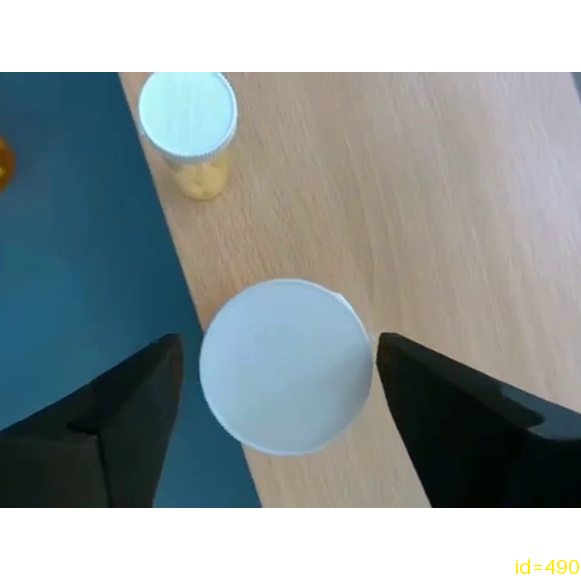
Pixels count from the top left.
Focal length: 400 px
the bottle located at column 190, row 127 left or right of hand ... left
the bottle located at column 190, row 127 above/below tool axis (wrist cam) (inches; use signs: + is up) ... +2
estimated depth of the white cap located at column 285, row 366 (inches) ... 4
